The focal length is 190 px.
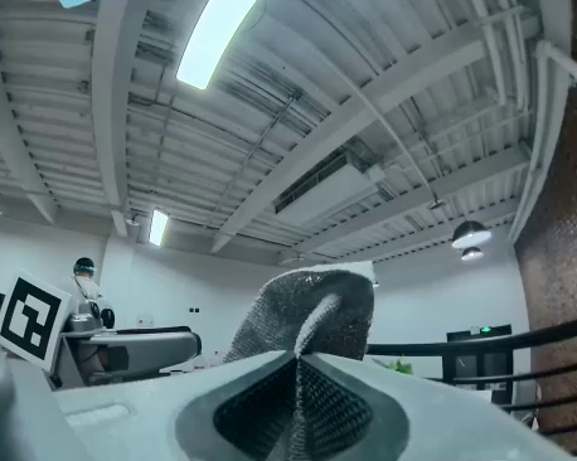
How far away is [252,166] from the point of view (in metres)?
2.40

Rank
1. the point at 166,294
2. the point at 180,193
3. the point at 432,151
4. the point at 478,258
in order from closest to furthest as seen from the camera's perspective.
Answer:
the point at 432,151, the point at 180,193, the point at 166,294, the point at 478,258

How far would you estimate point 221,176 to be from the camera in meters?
2.54

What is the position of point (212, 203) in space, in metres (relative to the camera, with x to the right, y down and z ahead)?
(-1.262, -0.465, 3.080)

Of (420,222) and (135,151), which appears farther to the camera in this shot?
(420,222)

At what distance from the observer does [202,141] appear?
199.5cm

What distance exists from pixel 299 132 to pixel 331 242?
2.50 metres

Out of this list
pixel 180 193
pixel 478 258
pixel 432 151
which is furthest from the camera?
pixel 478 258

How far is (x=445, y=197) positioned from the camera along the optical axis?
2.29 metres

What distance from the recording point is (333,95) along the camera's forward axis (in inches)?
61.60

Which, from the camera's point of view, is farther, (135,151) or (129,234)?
(129,234)

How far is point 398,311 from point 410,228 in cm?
298.0

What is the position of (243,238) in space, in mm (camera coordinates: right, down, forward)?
(-1019, 177, 4286)

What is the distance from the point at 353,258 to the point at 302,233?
7.328 feet

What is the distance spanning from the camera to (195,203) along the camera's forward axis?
3.04 m

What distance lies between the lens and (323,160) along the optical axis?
7.540 feet

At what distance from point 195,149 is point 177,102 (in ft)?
1.98

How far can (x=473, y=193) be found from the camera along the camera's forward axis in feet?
8.56

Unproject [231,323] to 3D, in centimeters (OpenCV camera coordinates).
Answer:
(-131.5, 204.4, 386.5)

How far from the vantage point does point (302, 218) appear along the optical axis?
2.92 metres

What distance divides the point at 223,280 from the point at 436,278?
234.01 inches

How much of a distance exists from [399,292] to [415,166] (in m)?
5.07

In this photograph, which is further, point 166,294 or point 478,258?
point 478,258
